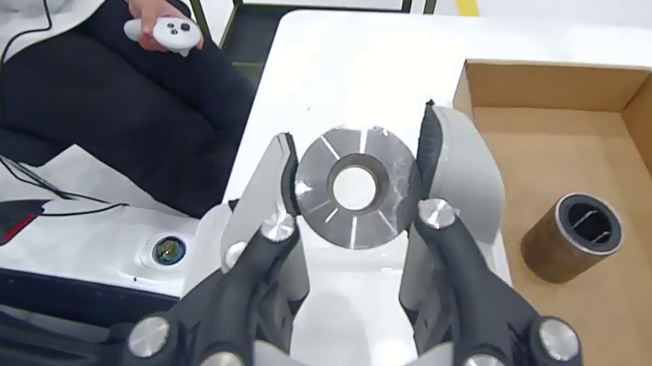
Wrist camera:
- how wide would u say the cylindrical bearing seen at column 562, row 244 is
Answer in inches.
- About 2.0 inches
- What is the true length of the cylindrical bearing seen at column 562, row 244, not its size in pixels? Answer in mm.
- About 82 millimetres
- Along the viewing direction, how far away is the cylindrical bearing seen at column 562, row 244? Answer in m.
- About 0.261 metres
